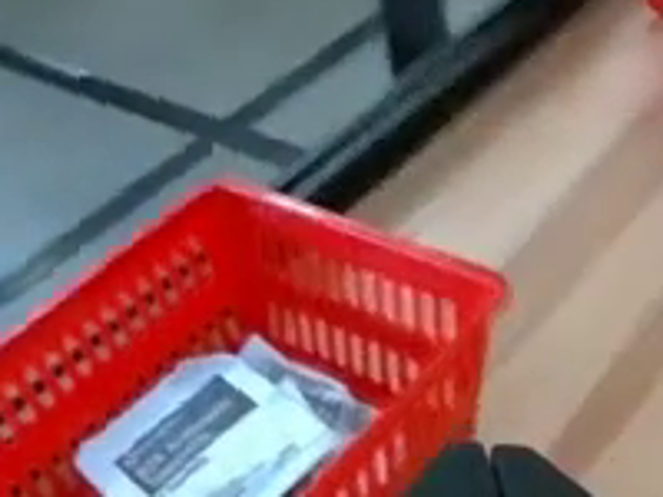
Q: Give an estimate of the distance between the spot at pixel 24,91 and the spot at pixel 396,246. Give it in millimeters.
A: About 2357 millimeters
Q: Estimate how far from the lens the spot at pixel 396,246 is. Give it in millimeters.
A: About 289 millimeters
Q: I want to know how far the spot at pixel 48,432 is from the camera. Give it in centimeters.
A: About 30.4 centimeters
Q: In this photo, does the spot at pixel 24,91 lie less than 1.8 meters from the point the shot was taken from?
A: No
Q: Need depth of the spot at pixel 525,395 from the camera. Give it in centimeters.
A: About 31.4 centimeters
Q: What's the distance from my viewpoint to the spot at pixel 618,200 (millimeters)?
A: About 376 millimeters
